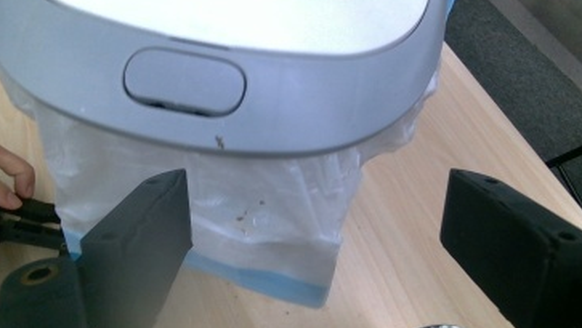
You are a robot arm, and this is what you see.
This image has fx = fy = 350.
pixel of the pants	pants not visible
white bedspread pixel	no white bedspread in this image
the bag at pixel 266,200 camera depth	137 millimeters
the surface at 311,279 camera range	149 millimeters
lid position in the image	226,58
